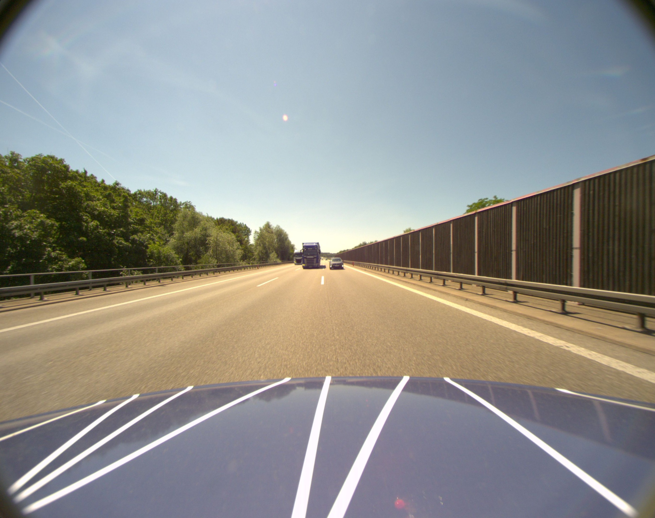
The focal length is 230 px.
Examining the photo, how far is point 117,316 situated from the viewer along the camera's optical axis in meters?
7.37

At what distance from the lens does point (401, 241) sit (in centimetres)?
2014

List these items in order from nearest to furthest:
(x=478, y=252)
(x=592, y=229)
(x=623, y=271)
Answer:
(x=623, y=271)
(x=592, y=229)
(x=478, y=252)

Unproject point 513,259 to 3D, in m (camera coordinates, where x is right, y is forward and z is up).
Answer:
(6.57, 8.20, 0.09)

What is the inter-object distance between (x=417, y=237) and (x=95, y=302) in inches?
710

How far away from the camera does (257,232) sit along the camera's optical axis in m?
60.8

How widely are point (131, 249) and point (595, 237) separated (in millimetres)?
26792

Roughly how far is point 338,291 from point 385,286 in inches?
116

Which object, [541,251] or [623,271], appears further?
[541,251]

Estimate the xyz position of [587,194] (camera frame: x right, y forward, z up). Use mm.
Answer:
(6524, 5796, 1695)

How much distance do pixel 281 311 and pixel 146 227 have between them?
23.8 metres

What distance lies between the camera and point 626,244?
507cm

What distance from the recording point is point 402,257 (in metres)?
19.9

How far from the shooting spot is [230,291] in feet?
41.2

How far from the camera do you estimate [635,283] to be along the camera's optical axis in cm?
494

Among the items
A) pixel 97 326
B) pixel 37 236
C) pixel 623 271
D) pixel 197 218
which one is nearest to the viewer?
pixel 623 271

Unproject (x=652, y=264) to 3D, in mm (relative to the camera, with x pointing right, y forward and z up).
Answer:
(6586, 4682, -63)

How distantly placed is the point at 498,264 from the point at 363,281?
7970mm

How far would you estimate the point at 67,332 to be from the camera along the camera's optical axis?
573 centimetres

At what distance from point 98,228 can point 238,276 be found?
414 inches

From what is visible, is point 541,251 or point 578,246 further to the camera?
point 541,251

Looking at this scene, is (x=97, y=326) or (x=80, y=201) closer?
(x=97, y=326)

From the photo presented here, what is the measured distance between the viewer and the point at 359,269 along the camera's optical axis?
92.3 feet
